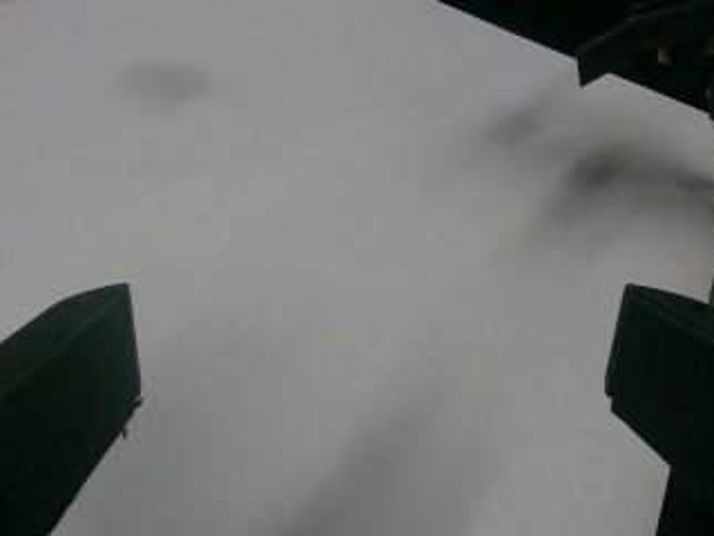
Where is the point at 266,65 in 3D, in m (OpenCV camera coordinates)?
(-0.069, -0.154, 0.362)

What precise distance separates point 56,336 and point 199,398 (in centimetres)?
11.0

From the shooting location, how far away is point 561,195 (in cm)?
32.6

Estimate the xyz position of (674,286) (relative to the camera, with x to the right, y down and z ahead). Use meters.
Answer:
(0.179, 0.011, 0.284)

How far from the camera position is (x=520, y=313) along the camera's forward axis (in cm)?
23.9

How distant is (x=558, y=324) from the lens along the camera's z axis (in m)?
0.239

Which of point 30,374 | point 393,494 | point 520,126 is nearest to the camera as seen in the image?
point 30,374

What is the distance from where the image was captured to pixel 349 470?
0.165 meters

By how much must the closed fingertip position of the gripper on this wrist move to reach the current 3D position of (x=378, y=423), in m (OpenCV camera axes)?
(0.004, 0.051, 0.067)

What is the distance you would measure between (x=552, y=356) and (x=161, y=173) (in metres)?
0.213

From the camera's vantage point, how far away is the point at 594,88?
19.00 inches

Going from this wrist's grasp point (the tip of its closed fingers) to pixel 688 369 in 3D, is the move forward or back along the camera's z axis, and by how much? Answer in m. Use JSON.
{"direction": "back", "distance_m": 0.041}

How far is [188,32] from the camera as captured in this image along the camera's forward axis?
374 millimetres

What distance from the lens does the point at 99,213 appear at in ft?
0.718

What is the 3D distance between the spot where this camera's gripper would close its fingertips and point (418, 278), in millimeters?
129

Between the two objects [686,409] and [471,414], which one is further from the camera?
[471,414]

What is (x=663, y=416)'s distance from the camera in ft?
0.248

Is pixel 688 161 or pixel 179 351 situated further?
pixel 688 161

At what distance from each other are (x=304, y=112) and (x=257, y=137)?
48 millimetres

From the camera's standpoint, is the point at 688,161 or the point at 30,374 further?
the point at 688,161

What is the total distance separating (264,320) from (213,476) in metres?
0.066

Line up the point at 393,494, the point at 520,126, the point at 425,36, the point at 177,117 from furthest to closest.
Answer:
1. the point at 425,36
2. the point at 520,126
3. the point at 177,117
4. the point at 393,494

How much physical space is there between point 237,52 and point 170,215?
0.198m

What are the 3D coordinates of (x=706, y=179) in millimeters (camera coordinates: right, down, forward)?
(271, -69, 392)

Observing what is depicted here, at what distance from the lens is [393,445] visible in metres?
0.176

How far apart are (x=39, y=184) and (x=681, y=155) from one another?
0.468m

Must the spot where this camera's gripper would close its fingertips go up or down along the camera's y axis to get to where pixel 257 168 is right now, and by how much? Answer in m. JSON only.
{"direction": "up", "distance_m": 0.063}
